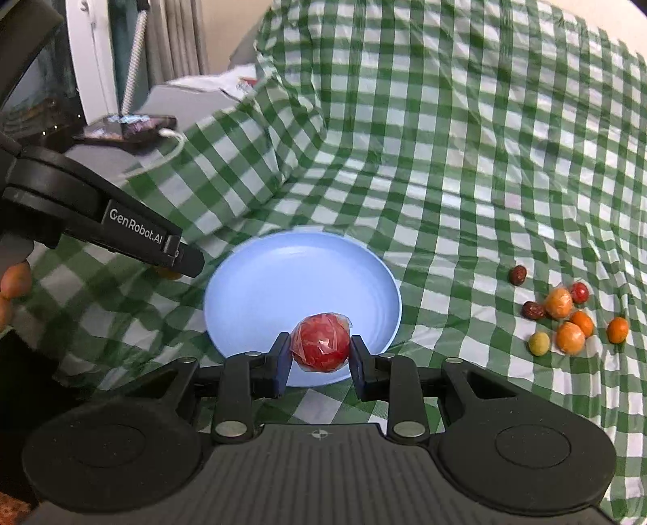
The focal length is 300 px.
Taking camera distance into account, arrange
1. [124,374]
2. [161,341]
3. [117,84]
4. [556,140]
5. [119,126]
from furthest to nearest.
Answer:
[117,84], [556,140], [119,126], [161,341], [124,374]

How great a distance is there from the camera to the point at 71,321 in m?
0.192

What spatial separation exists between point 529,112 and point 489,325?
444 millimetres

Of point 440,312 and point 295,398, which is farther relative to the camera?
point 440,312

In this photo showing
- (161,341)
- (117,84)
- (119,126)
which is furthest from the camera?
(117,84)

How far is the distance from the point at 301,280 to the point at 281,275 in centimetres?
2.3

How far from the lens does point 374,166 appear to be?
0.546m

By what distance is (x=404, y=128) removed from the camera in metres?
0.519

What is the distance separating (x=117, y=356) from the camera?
224mm

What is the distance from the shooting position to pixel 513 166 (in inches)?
18.28

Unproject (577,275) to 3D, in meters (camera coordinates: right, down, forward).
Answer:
(0.400, 0.008, 0.347)

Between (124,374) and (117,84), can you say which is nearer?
(124,374)

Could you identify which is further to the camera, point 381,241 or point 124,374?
point 381,241

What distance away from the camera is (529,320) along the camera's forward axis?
11.98 inches

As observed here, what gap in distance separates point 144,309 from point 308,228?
0.236 meters

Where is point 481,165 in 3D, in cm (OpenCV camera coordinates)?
(30.1, -19.6, 48.8)

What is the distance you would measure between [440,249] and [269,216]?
24.7 cm

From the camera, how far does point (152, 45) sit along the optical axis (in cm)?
56.4

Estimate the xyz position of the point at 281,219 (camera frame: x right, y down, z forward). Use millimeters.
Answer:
(-58, -72, 427)

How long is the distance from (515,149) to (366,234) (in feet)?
1.204

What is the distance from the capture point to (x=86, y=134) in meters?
0.287

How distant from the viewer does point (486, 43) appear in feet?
1.274

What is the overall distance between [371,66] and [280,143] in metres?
0.252
